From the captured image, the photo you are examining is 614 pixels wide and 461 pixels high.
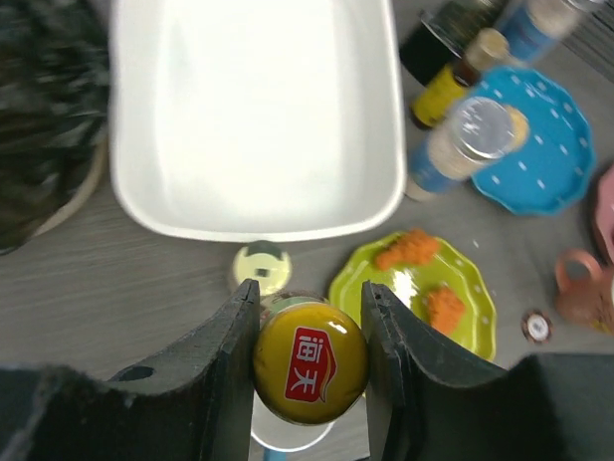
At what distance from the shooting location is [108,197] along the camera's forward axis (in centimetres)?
45.8

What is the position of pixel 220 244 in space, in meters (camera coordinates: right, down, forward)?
(-0.092, 0.015, 0.467)

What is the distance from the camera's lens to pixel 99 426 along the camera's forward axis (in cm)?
3.9

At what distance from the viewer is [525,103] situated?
554 millimetres

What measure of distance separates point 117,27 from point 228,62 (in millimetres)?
130

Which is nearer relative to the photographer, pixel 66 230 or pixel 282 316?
pixel 282 316

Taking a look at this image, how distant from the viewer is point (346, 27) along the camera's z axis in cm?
53.4

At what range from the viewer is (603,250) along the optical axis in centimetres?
53.1

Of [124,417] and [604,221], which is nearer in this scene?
[124,417]

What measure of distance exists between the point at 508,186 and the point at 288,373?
0.50m

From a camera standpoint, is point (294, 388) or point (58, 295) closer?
point (294, 388)

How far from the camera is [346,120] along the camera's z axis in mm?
515

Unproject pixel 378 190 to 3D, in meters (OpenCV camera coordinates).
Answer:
(0.077, -0.042, 0.456)

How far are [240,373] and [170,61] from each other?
1.575 ft

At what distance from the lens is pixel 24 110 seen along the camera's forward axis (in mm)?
243

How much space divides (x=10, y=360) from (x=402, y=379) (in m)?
0.46

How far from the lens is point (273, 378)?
10.9 cm

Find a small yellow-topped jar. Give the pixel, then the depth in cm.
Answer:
[263, 266], 36.3 cm
